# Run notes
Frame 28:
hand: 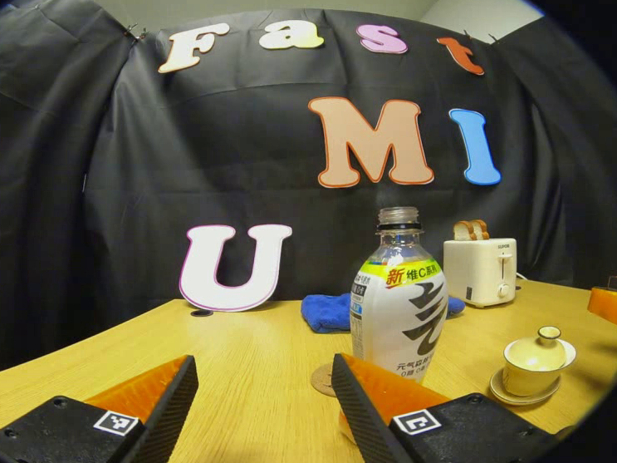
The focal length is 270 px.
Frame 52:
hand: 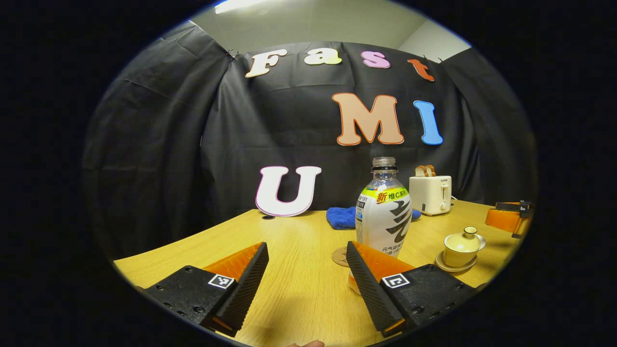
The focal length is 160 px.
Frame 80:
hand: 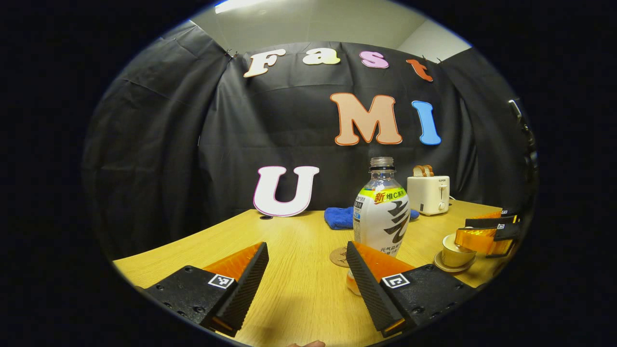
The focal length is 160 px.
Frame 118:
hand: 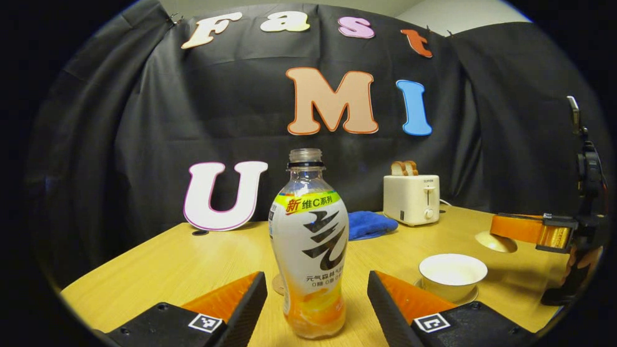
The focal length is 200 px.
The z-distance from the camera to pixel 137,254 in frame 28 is 24.5 in.
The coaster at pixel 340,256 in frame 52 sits 10.1 in from the camera.
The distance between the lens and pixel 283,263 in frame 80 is 9.4 in.
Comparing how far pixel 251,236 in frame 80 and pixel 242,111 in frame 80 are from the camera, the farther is pixel 242,111 in frame 80.
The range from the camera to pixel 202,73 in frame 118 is 25.1 in.
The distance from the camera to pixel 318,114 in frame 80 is 27.1 in.
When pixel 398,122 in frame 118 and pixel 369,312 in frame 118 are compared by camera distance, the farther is pixel 398,122 in frame 118.
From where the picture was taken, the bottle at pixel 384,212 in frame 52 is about 4.8 in away.
